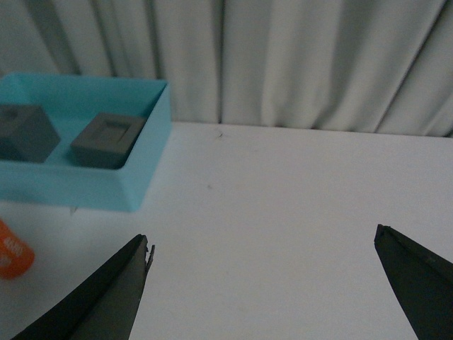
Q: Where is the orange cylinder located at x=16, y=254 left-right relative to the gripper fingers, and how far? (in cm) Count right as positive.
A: -26.9
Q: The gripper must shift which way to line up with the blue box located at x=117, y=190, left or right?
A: left
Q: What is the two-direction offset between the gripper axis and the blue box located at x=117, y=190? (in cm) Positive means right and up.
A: -16.0, -14.5
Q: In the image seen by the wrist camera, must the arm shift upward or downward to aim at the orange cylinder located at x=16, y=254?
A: down
